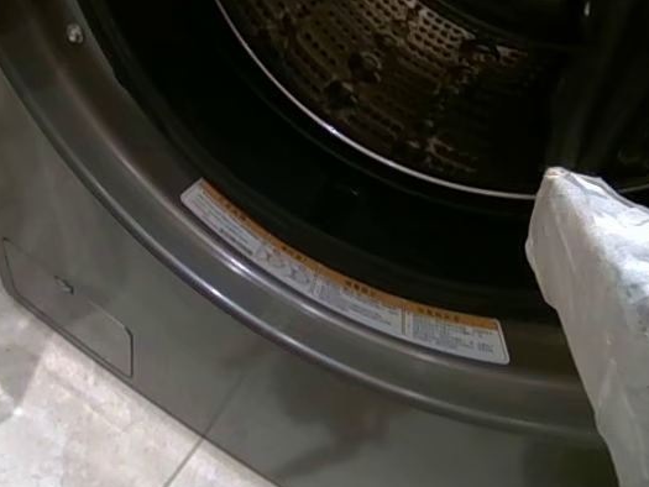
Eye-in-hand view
**Along the viewing direction, how far away is point (x=163, y=387)? Measure in cm.**
about 77.7 cm

**Please tell me the depth of point (x=108, y=42) as seen from the camera. Measure in cm.**
about 51.0 cm

**So how far away from us is point (x=631, y=20) in this picture? Measure in cm.**
about 81.9 cm

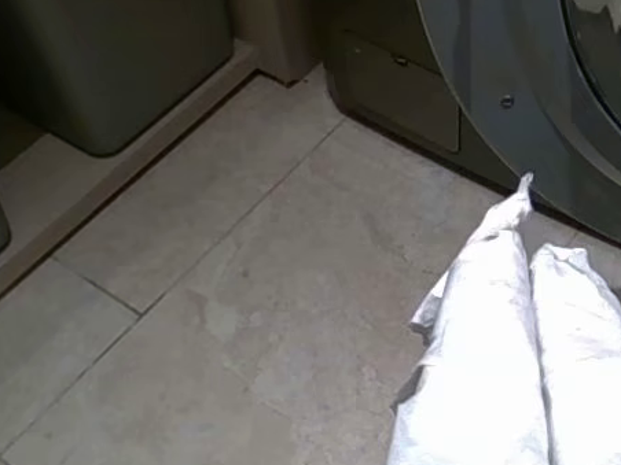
**Along the viewing direction, how far away is point (x=204, y=117)? Measure in cm.**
about 123.5 cm

**Please tell me the depth of point (x=408, y=74) as seen from the camera. Measure in cm.**
about 104.4 cm

**So how far away from us is point (x=2, y=462) in this picture? Measure in cm.**
about 97.1 cm

